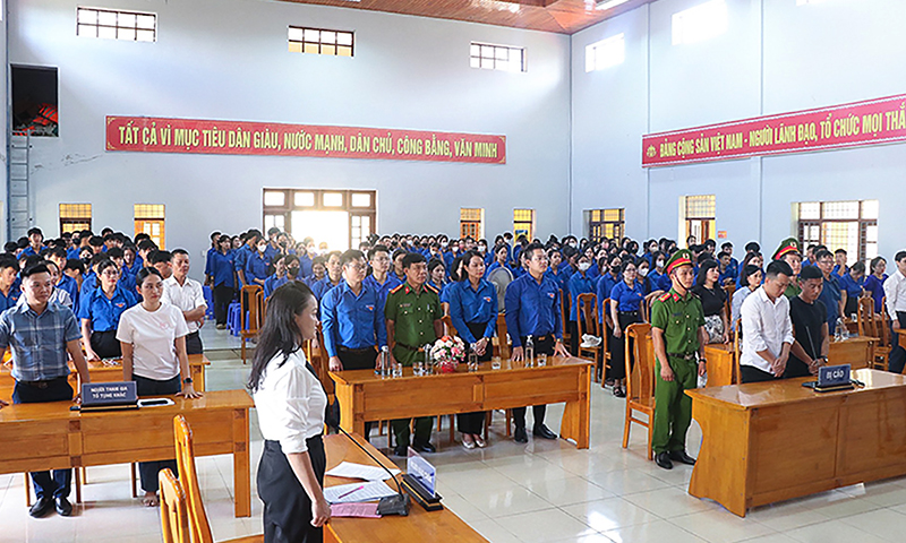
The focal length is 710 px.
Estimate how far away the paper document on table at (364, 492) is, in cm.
288.1
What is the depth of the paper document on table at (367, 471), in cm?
312.9
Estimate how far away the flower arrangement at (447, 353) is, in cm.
548.0
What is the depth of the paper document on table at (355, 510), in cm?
273.4
